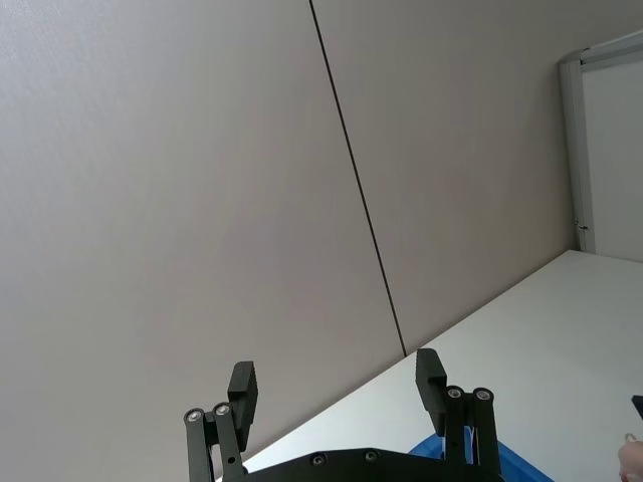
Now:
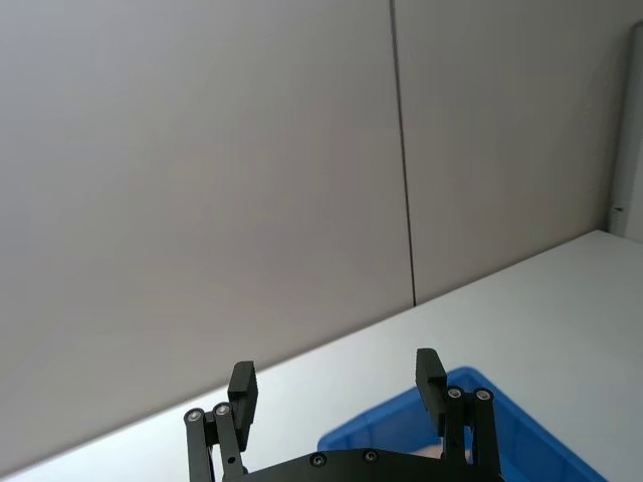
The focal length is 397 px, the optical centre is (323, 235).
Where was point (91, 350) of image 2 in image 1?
[75, 461]
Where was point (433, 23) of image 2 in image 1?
[374, 88]
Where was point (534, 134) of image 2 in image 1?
[489, 171]
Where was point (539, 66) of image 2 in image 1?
[480, 111]
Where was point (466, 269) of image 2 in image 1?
[449, 310]
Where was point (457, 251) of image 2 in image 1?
[437, 294]
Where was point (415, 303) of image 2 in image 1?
[406, 353]
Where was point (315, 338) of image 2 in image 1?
[310, 406]
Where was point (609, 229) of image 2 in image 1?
[580, 247]
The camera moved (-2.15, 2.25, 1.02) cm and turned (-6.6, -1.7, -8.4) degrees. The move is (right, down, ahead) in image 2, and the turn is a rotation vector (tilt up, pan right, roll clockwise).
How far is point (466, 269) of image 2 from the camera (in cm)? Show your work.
In image 1: (449, 310)
Lens distortion: small
Without the rotation = (449, 310) rotated by (6.6, 1.7, 8.4) degrees = (451, 282)
Disparity in x = 451 - 466 = -15 px
Pixels from centre = 451 - 323 = 128 px
Depth = (focal length · move right - pixels from centre · move ahead) / disparity = (397 · (-2.15) - 128 · 1.02) / (-15) = (-853.55 - 130.56) / (-15) = -984.11 / (-15) = 65.6 cm
